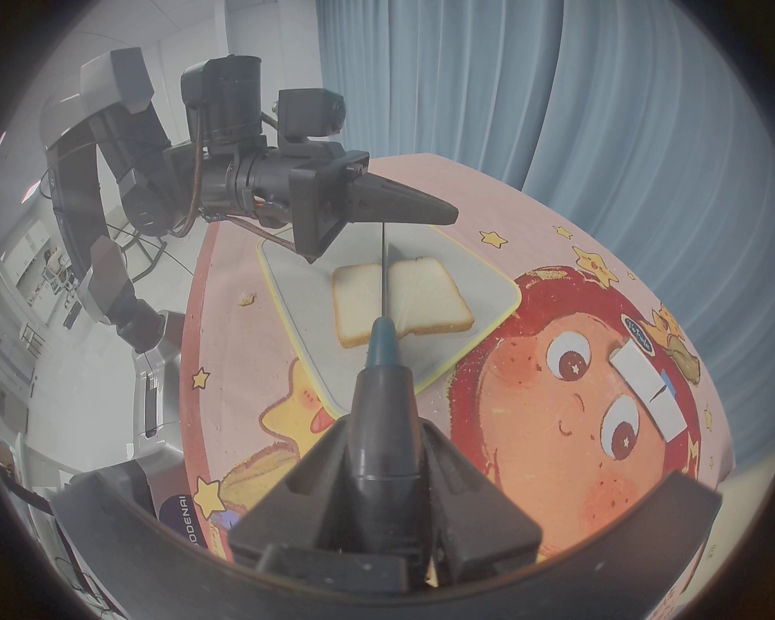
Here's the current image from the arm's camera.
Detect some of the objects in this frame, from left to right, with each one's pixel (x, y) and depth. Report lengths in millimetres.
white cutting board: [302, 293]; 182 mm
white bread slice: [424, 298]; 162 mm

